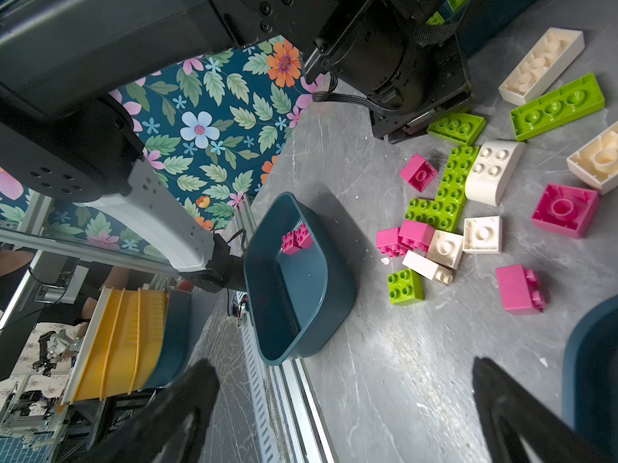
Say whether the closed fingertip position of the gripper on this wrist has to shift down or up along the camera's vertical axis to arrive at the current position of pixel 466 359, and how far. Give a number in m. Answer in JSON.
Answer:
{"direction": "down", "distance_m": 0.061}

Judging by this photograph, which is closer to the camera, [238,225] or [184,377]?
[184,377]

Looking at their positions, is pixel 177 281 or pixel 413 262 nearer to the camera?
pixel 413 262

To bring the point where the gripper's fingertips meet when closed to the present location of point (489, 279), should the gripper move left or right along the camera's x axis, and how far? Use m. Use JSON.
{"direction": "right", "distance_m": 0.157}

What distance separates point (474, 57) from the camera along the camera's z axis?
0.304 metres

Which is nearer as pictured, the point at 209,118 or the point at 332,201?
the point at 332,201

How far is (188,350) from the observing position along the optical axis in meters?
0.759

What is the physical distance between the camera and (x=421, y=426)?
9.41 inches

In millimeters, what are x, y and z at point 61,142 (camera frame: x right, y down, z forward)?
(-199, -68, 236)

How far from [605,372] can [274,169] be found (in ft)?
2.180

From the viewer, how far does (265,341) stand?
38.4cm

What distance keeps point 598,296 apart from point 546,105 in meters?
0.163

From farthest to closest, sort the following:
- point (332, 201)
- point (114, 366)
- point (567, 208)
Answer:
1. point (114, 366)
2. point (332, 201)
3. point (567, 208)

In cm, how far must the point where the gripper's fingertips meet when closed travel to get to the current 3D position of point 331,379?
28.0

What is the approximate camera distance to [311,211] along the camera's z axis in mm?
470

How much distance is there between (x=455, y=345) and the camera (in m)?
0.234

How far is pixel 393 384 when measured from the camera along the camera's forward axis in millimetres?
273

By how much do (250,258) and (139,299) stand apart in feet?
1.571

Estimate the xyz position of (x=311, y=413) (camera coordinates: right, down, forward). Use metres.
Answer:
(0.006, 0.224, 0.351)

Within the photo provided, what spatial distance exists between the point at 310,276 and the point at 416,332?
8.07 inches

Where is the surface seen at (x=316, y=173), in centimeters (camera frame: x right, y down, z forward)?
(2.0, -11.1, 52.7)

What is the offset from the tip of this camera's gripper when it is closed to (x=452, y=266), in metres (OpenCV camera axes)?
(0.132, -0.015, 0.149)

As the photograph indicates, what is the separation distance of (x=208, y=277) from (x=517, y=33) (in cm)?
54.3

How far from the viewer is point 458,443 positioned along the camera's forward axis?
0.694ft

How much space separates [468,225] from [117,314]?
0.848 meters

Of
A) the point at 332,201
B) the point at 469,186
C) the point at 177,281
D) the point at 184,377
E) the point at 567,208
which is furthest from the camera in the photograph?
the point at 177,281

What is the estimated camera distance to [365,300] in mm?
335
